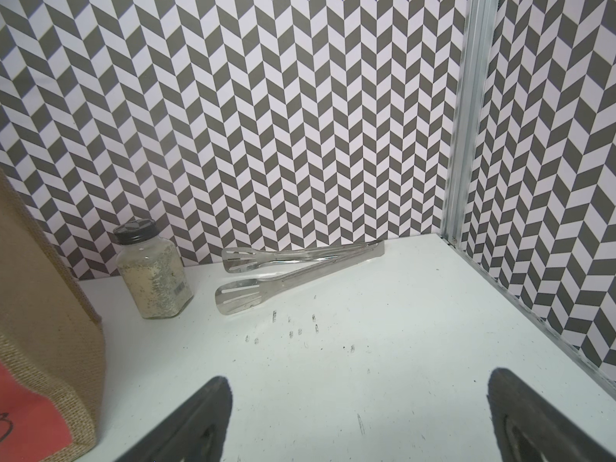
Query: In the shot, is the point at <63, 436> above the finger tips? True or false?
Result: false
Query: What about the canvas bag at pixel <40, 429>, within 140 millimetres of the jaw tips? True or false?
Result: false
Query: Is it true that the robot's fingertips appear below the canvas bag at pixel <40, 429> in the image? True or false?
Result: false
